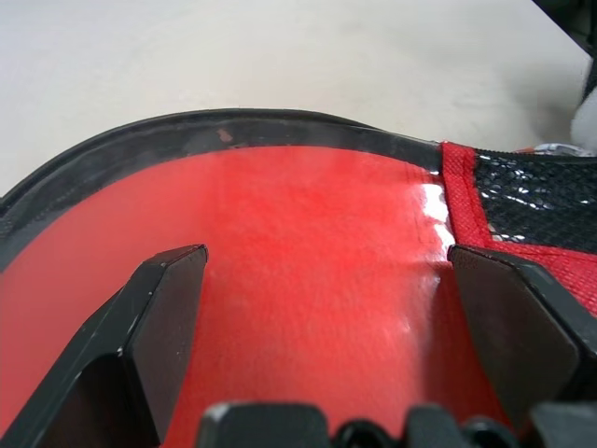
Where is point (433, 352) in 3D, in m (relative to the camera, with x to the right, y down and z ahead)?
(0.035, 0.032, 0.094)

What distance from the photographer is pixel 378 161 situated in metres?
0.134

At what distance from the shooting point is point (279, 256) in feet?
0.363

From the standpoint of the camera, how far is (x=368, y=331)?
9.7 centimetres

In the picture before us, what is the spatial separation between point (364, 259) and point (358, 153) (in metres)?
0.046

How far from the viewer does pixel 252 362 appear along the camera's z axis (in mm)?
93

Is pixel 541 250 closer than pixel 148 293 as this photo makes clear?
No

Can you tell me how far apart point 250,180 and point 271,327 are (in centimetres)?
5.5

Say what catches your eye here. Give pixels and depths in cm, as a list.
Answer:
- glossy red paddle (298, 260): 11.0 cm

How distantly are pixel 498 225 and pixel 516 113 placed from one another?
104 millimetres

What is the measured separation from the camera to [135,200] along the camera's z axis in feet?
0.407

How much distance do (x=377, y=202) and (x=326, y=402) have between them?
0.065 meters

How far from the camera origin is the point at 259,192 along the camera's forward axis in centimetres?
12.6

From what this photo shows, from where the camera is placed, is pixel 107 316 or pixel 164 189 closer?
pixel 107 316

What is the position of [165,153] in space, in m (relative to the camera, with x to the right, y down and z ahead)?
(-0.049, -0.029, 0.138)

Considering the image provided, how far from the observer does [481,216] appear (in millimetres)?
116

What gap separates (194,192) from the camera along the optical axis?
0.127m
